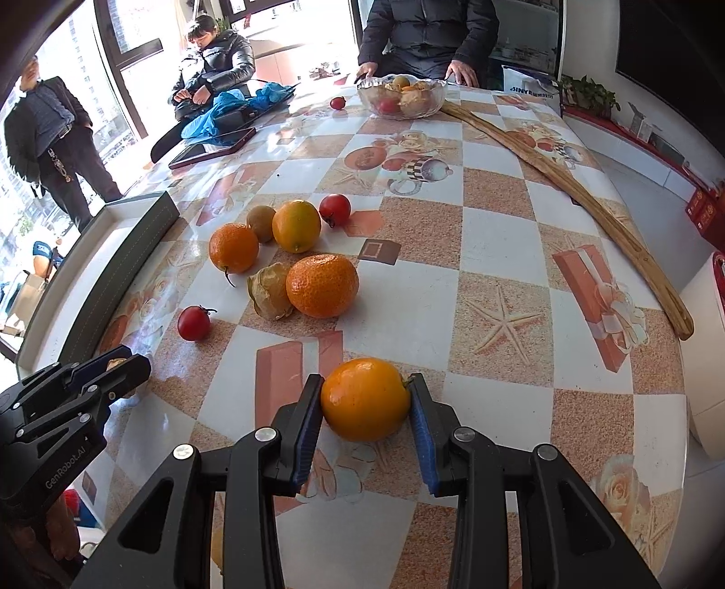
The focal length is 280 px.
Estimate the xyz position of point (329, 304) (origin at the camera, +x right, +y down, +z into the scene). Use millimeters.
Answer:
(-18, -2, 139)

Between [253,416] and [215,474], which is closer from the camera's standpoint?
[215,474]

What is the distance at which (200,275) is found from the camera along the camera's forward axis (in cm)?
19.1

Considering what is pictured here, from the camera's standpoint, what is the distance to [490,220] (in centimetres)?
18.6

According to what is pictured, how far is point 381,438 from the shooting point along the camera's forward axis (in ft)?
0.338

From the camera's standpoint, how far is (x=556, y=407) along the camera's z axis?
11.3cm

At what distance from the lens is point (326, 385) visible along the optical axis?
0.346 ft

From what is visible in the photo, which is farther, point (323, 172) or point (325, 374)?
point (323, 172)

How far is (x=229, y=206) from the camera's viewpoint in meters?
0.236

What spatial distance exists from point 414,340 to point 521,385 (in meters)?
0.062

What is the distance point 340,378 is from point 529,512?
0.081 m

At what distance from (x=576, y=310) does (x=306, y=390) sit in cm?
16.2

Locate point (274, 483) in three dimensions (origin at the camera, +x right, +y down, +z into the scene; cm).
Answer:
(-2.4, 4.6, 6.2)

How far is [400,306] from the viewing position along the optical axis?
0.156m

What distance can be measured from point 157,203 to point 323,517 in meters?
0.305

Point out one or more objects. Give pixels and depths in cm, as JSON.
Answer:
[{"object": "smooth round orange citrus", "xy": [365, 399], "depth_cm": 9.7}]

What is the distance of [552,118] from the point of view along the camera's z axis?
300 millimetres

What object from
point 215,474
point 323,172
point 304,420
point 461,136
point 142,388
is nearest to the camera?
point 215,474
